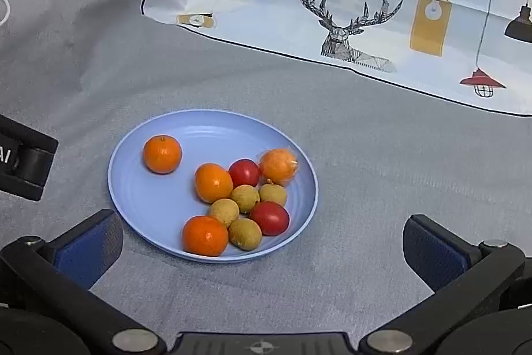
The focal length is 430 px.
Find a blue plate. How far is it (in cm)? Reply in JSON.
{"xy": [156, 204], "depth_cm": 38.0}
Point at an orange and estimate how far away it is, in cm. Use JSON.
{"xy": [204, 236], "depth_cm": 33.1}
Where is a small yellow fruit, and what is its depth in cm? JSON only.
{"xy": [224, 210], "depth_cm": 36.4}
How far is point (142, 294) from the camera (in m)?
0.304
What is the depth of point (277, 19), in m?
0.732
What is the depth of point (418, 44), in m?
0.711
